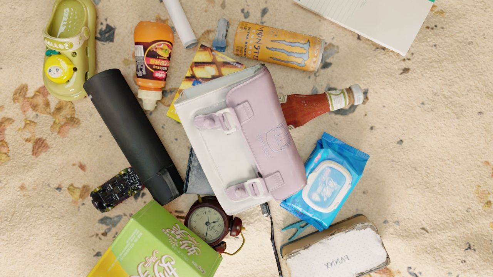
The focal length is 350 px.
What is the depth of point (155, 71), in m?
0.576
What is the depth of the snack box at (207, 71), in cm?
61.8
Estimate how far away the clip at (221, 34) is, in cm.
61.8
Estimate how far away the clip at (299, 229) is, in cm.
63.0
